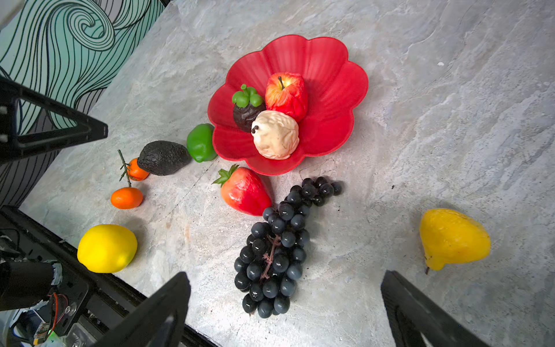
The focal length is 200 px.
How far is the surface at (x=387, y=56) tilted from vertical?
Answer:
90°
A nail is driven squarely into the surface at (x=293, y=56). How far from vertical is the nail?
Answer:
47°
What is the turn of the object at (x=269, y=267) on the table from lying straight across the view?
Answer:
60°
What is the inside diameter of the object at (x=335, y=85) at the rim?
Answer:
233 mm
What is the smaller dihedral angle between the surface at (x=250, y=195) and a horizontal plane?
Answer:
42°
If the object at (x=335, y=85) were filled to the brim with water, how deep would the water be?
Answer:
47 mm
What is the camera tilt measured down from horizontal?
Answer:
61°
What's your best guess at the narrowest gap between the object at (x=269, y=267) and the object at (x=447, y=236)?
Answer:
91 mm
